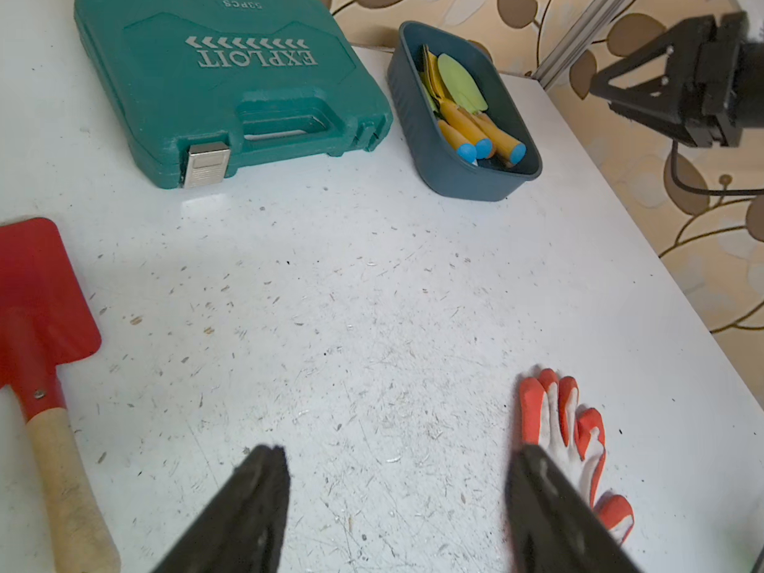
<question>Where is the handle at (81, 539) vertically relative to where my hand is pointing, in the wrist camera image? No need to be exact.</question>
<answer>11 centimeters down</answer>
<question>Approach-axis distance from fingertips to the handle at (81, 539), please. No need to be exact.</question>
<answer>5 centimeters</answer>
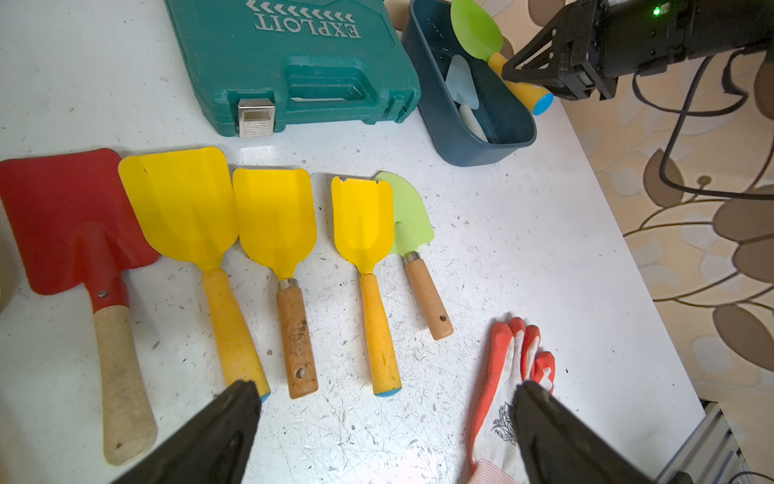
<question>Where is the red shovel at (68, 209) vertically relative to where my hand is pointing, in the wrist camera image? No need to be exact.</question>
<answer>2 centimeters up</answer>
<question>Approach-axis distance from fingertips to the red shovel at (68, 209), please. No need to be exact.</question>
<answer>12 centimeters</answer>
